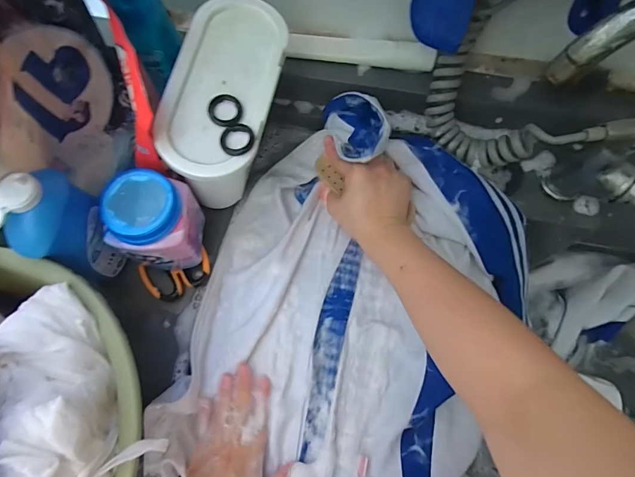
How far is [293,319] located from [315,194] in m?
0.170

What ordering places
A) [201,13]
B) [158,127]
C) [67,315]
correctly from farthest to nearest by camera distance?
[201,13] → [158,127] → [67,315]

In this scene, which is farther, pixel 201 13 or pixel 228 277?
pixel 228 277

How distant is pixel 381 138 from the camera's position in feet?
1.314

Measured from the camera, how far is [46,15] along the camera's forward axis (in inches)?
12.50

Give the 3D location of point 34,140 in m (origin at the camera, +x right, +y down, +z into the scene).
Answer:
(-0.277, -0.096, 0.327)

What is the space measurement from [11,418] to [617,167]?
24.18 inches

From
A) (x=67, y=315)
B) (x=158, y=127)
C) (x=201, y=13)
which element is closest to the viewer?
(x=67, y=315)

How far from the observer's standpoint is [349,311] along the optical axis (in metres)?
0.469

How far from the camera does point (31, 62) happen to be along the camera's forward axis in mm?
312

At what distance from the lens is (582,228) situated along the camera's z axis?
0.511m

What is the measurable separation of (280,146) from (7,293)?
0.383 meters

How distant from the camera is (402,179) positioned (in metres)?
0.446

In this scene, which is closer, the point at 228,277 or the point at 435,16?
the point at 435,16

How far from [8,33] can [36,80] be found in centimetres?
4.7

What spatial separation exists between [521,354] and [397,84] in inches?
14.13

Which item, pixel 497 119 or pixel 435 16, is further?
pixel 497 119

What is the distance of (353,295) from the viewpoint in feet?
1.569

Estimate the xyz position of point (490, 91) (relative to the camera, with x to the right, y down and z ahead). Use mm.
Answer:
(218, -188, 493)

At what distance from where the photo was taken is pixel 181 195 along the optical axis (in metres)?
0.368

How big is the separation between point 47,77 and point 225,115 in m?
0.179

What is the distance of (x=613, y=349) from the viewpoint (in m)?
0.677

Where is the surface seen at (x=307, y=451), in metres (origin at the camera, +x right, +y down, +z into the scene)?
(-0.013, 0.242, 0.415)
